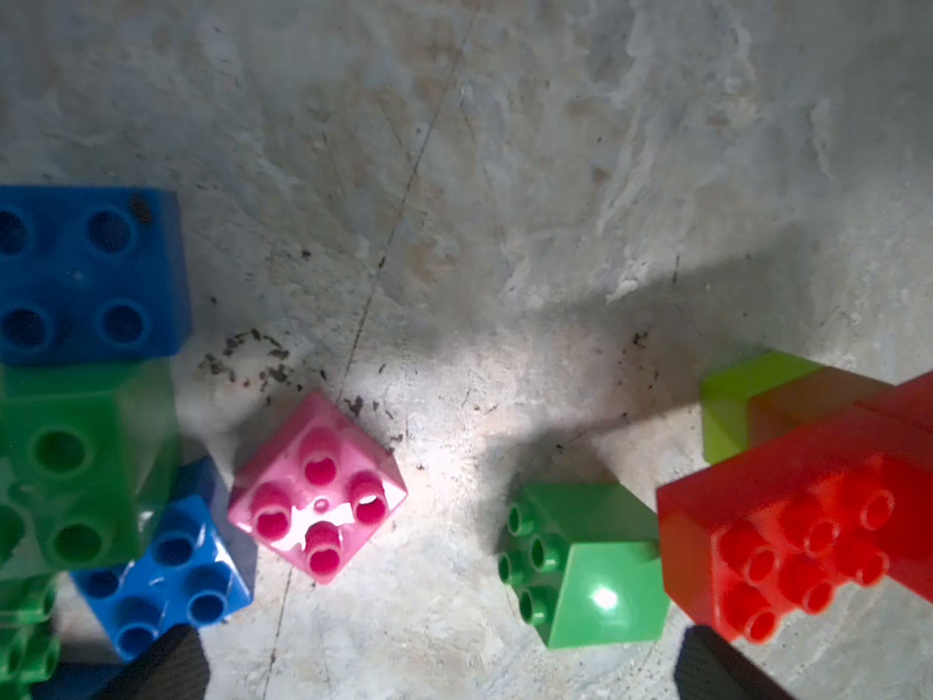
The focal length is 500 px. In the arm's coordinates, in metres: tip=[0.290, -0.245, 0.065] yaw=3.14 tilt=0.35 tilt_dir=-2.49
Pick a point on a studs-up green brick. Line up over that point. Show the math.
Studs-up green brick: pixel (580, 562)
Going straight down, the gripper lands at: (398, 519)
Error right in the image: about 0.048 m
Error up in the image: about -0.013 m
Image right, in the arm's axes = (cos(yaw), sin(yaw)) = (cos(3.14), sin(3.14)) = (-1.000, 0.002)
Image up, in the arm's axes = (-sin(yaw), cos(yaw)) = (-0.002, -1.000)
Move = error right * image right + error up * image up = 0.048 * (-1.000, 0.002) + (-0.013) * (-0.002, -1.000) = (-0.048, 0.013) m
New position = tip + move = (0.290, -0.245) + (-0.048, 0.013) = (0.242, -0.232) m
Length of the move = sqrt((-0.048)^2 + 0.013^2) = 0.050 m
Lined up to begin with (within 0.02 m)? 0.050 >= 0.02, so no
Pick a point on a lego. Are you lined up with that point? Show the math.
Lego: pixel (318, 488)
Going straight down, the gripper lands at: (398, 519)
Error right in the image: about -0.020 m
Error up in the image: about 0.015 m
Image right, in the arm's axes = (cos(yaw), sin(yaw)) = (cos(3.14), sin(3.14)) = (-1.000, 0.002)
Image up, in the arm's axes = (-sin(yaw), cos(yaw)) = (-0.002, -1.000)
Move = error right * image right + error up * image up = -0.020 * (-1.000, 0.002) + 0.015 * (-0.002, -1.000) = (0.020, -0.015) m
New position = tip + move = (0.290, -0.245) + (0.020, -0.015) = (0.310, -0.260) m
Length of the move = sqrt(0.020^2 + (-0.015)^2) = 0.025 m
Lined up (within 0.02 m)? 0.025 >= 0.02, so no
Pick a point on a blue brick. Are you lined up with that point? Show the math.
Blue brick: pixel (80, 250)
Going straight down, the gripper lands at: (398, 519)
Error right in the image: about -0.061 m
Error up in the image: about 0.068 m
Image right, in the arm's axes = (cos(yaw), sin(yaw)) = (cos(3.14), sin(3.14)) = (-1.000, 0.002)
Image up, in the arm's axes = (-sin(yaw), cos(yaw)) = (-0.002, -1.000)
Move = error right * image right + error up * image up = -0.061 * (-1.000, 0.002) + 0.068 * (-0.002, -1.000) = (0.061, -0.068) m
New position = tip + move = (0.290, -0.245) + (0.061, -0.068) = (0.351, -0.313) m
Length of the move = sqrt(0.061^2 + (-0.068)^2) = 0.091 m
Lined up (within 0.02 m)? 0.091 >= 0.02, so no
